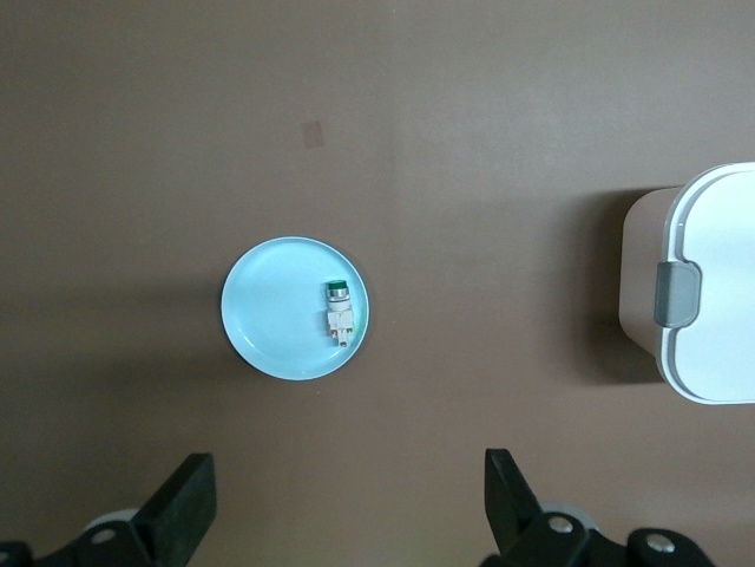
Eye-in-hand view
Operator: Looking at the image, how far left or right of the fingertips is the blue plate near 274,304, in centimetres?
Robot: 12.7 cm to the left.
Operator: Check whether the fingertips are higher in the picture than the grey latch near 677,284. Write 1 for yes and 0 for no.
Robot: 0.
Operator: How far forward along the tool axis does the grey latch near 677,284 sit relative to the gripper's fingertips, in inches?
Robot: Roughly 10.8 in.
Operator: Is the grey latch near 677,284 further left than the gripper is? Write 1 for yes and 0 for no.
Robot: 0
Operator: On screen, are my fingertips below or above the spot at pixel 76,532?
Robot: Above.
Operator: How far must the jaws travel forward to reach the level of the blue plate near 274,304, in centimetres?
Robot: Roughly 42.0 cm.
